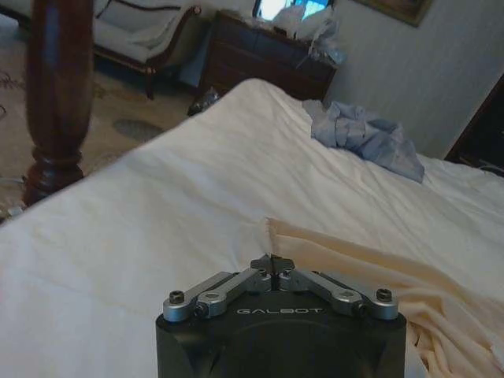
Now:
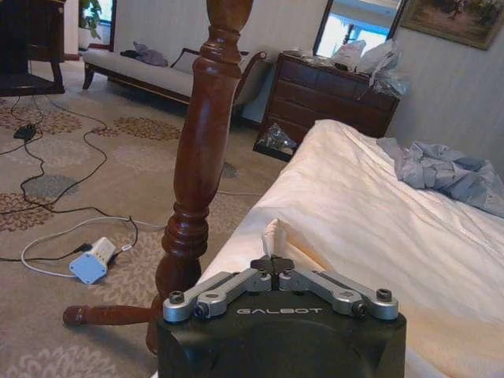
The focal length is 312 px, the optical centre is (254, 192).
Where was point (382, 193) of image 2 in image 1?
[287, 147]
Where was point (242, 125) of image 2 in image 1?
[178, 89]
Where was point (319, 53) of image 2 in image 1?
[259, 14]
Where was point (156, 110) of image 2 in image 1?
hidden
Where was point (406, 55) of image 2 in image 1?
[345, 25]
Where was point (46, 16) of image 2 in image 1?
out of view
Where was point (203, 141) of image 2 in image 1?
[56, 66]
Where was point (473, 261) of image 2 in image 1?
[361, 212]
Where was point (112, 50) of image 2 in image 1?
out of view
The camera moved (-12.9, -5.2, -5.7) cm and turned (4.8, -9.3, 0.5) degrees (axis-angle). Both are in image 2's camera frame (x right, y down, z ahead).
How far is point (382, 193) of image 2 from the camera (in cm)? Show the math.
In image 1: (287, 147)
Lens distortion: small
Corrected for the turn = (287, 147) rotated by (-4.8, 9.3, -0.5) degrees = (339, 172)
Disparity in x = 339 - 382 = -43 px
Pixels from centre = 339 - 254 = 85 px
Depth = (focal length * move right - pixels from centre * move ahead) / disparity = (312 * (-12.9) - 85 * (-5.7)) / (-43) = (-4024.8 - (-484.5)) / (-43) = -3540.3 / (-43) = 82.3 cm
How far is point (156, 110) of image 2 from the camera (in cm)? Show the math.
In image 1: hidden, so can't triangulate
Depth by eye ~ 326.2 cm
